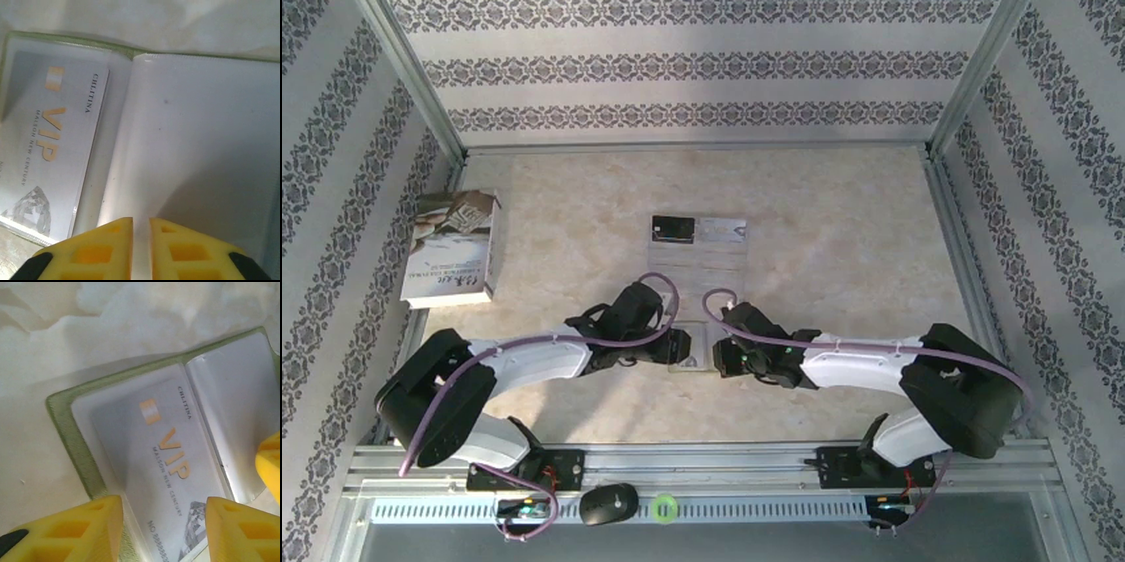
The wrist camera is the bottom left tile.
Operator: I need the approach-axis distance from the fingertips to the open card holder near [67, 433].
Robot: 2.5 centimeters.
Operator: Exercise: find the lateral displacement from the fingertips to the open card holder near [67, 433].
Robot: 4.5 centimeters to the left.
